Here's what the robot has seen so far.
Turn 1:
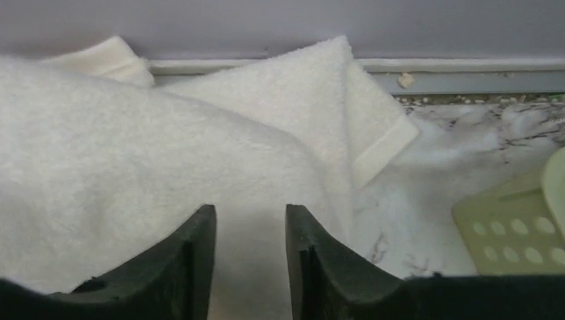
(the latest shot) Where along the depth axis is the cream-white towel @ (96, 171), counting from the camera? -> Its depth is about 0.171 meters.
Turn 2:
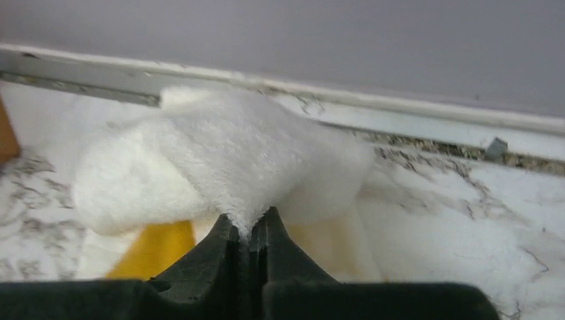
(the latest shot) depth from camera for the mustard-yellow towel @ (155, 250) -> The mustard-yellow towel @ (155, 250) sits about 0.212 meters away.
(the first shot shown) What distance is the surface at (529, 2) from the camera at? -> I'd say 0.214 meters.
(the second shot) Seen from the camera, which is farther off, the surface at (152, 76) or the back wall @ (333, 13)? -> The more distant is the surface at (152, 76).
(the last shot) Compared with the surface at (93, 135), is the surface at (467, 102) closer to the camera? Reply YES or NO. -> YES
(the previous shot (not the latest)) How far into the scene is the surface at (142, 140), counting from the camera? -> About 0.178 meters from the camera.
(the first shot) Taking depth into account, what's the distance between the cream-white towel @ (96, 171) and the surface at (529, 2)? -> 0.244 meters or so.
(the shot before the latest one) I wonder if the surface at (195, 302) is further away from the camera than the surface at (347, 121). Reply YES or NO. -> NO
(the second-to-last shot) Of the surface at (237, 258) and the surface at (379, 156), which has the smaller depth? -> The surface at (237, 258) is nearer the lens.
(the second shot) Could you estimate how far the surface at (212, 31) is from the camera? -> It's 0.237 meters away.
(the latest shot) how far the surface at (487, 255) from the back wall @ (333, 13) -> Best guess: 0.152 meters.
